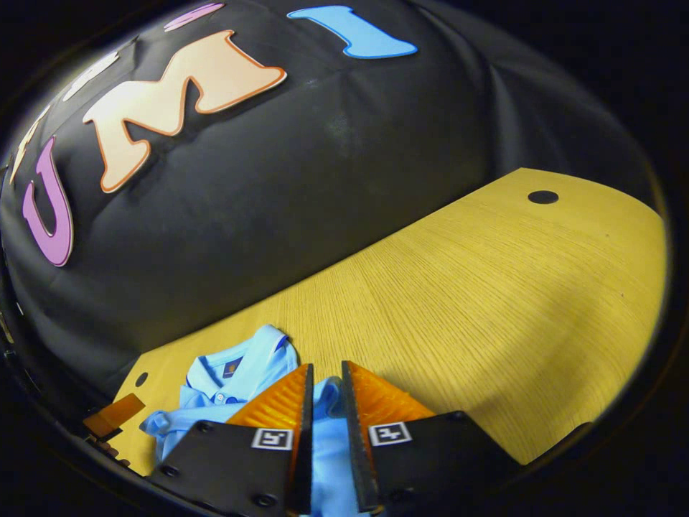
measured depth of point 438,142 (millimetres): 336
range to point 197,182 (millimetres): 268
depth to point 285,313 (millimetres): 326
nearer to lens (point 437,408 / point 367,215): point 437,408
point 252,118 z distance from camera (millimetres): 254
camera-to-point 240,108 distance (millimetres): 242
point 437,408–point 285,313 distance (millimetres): 259
